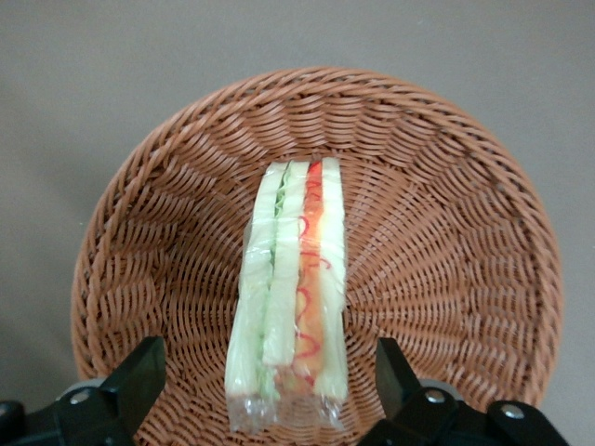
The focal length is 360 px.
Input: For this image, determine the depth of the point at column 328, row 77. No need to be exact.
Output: Estimated at 20 cm.
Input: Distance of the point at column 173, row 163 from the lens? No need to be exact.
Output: It's roughly 21 cm from the lens.
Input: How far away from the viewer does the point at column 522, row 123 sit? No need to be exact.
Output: Roughly 26 cm.
